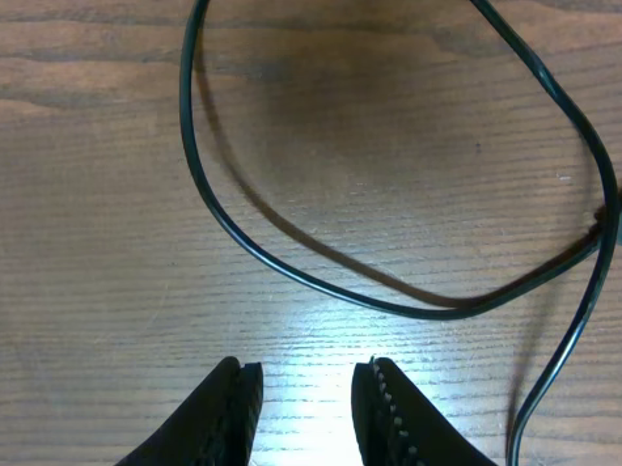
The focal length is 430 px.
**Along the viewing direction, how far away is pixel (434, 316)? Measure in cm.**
approximately 18.6cm

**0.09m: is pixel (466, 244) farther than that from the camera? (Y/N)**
Y

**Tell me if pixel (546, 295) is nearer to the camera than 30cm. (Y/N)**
Y

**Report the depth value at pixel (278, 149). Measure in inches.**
approximately 7.1in

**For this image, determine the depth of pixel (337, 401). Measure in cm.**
approximately 19.5cm

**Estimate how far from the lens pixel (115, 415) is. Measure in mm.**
approximately 201mm

